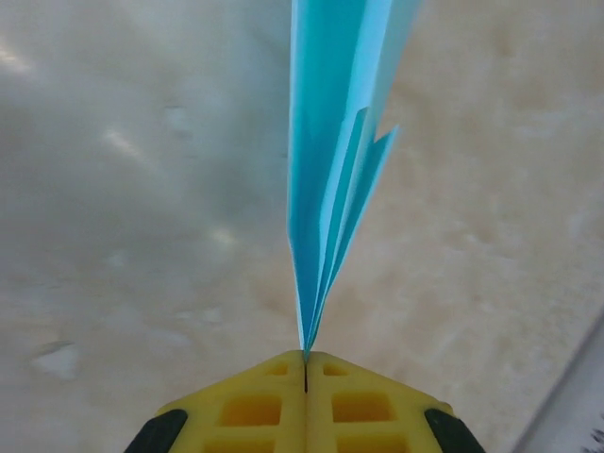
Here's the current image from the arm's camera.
1. Compare the depth of pixel (395,116) and pixel (90,81). Which is farther?
pixel (395,116)
2. Checking: how far is pixel (424,287) from my camera right now? I need it in centimeters.
approximately 23.8cm
3. Distance of pixel (136,156) from the lens? I need it in centimeters.
approximately 12.8cm
